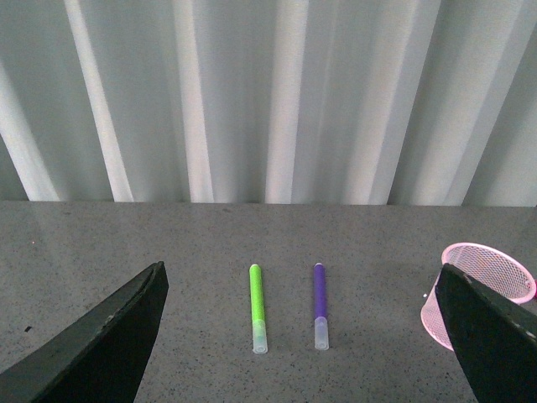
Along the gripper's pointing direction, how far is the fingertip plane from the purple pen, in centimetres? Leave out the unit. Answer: 27.0
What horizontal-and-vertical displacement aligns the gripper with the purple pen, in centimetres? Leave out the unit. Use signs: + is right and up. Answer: (6.3, -25.7)
